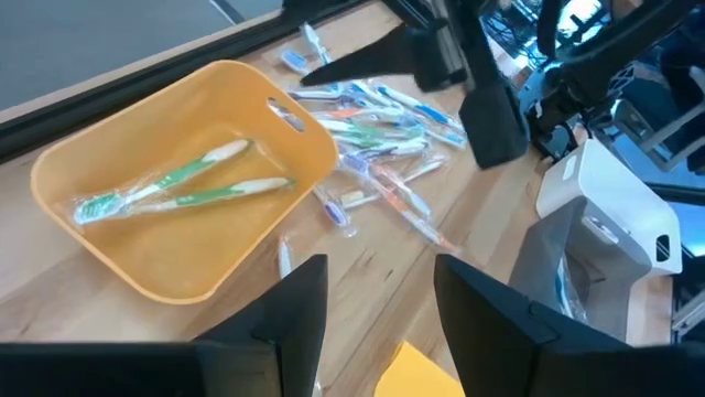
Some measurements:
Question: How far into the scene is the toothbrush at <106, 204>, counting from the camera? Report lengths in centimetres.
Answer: 26.0

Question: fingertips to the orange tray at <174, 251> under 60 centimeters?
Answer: yes

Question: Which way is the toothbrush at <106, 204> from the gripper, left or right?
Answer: left

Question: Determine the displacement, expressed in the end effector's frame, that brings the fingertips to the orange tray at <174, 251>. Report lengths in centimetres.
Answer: left: 16.8, down: 9.1, forward: 17.9

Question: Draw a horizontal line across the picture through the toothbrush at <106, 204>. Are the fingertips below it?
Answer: yes

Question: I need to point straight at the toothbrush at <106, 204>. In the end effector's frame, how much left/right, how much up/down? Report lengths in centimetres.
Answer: left: 19.4, down: 3.5

